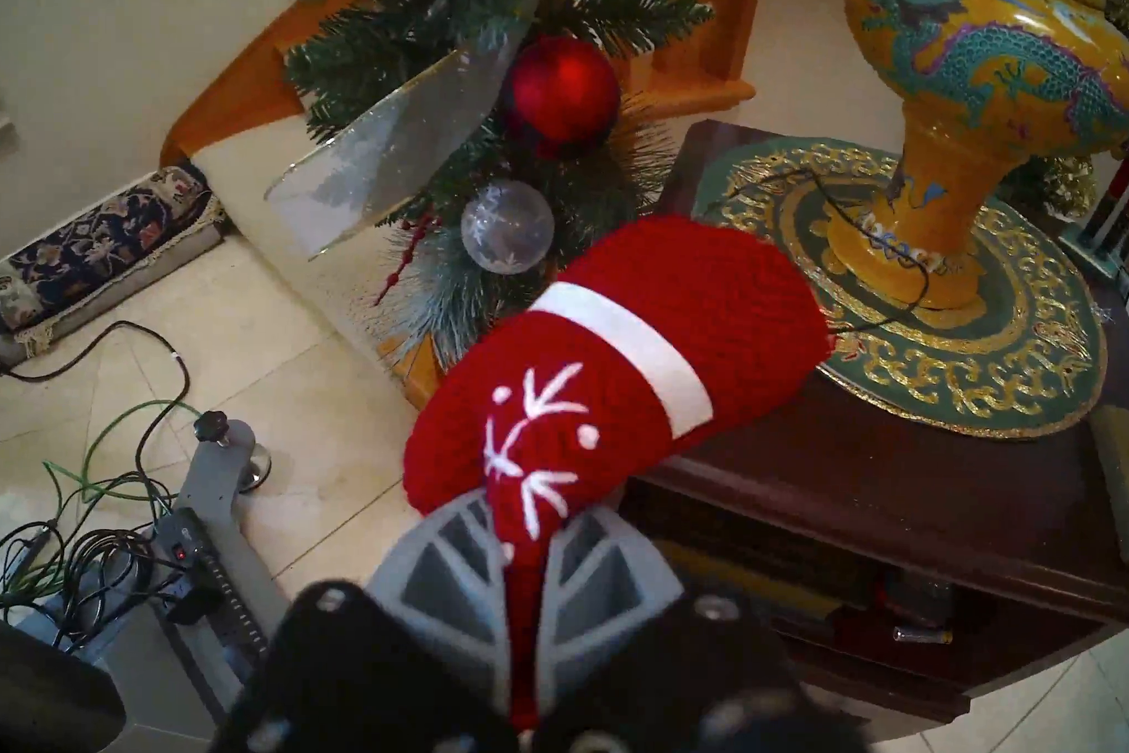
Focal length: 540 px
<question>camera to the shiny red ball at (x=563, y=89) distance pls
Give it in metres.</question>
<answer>0.324 metres</answer>
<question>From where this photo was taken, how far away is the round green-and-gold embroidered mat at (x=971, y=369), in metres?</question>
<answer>0.232 metres</answer>
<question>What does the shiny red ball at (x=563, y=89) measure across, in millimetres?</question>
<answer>76 millimetres</answer>
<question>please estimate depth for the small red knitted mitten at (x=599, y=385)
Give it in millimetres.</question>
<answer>93 millimetres</answer>
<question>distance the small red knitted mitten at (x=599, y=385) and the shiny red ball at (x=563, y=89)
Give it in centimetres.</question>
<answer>28.5 centimetres</answer>
